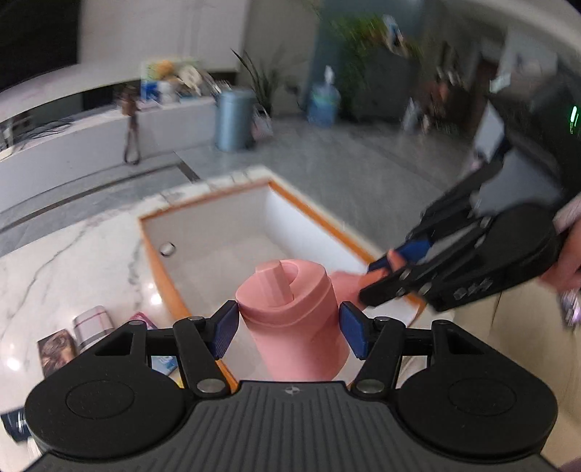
The plaid case at (93, 321) is at a depth of 11 inches.
The orange-rimmed white bin at (218, 236) is at a depth of 15 inches.
The image puts the marble table at (73, 261) at a depth of 14 inches.
Between the spout at (274, 283) and the grey trash can at (234, 120), the one closer to the camera is the spout.
Measured point to point, the plaid case at (93, 321) and the orange-rimmed white bin at (218, 236) are 9 inches apart.
